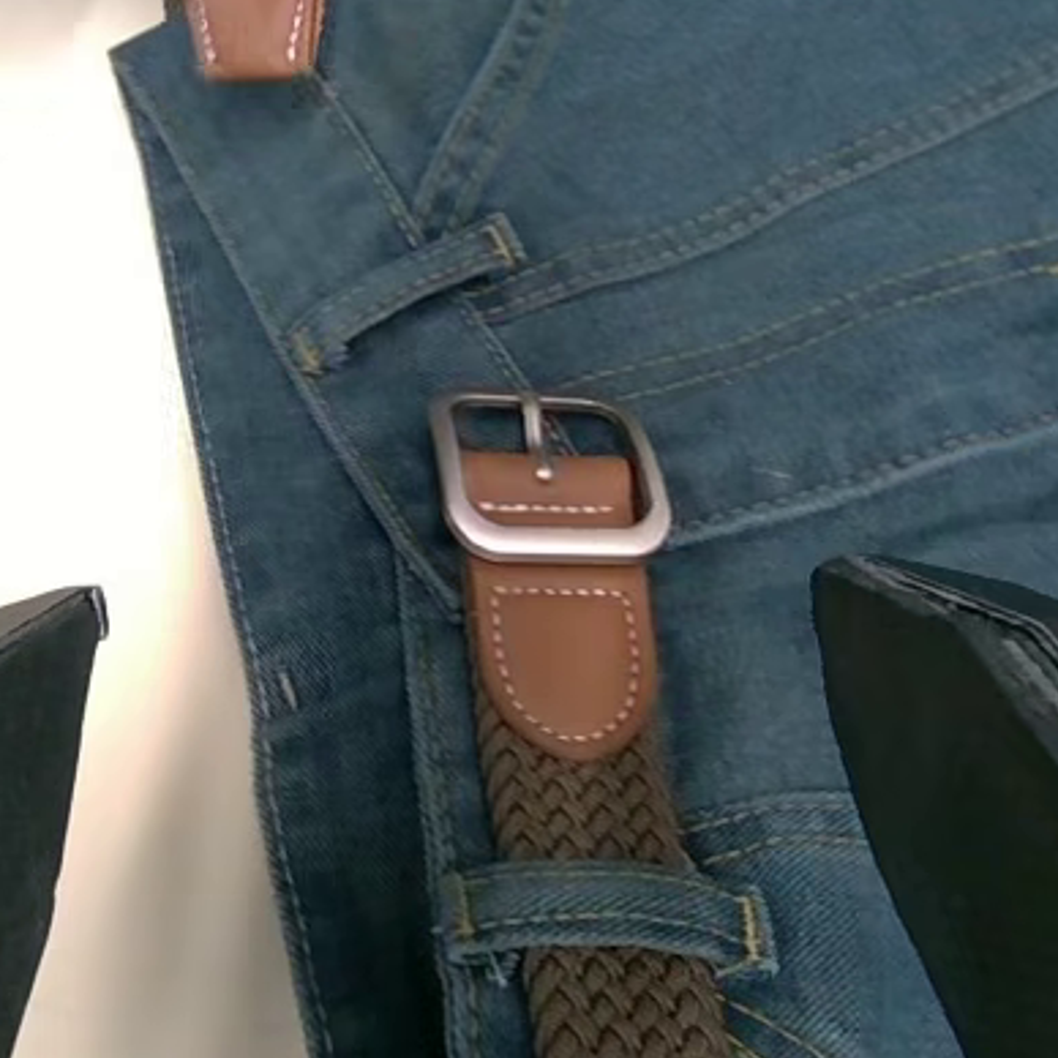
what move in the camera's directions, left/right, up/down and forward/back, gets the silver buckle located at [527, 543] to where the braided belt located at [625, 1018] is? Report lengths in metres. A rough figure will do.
0.01 right, then 0.07 down, then 0.03 back
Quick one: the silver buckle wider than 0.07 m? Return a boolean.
False
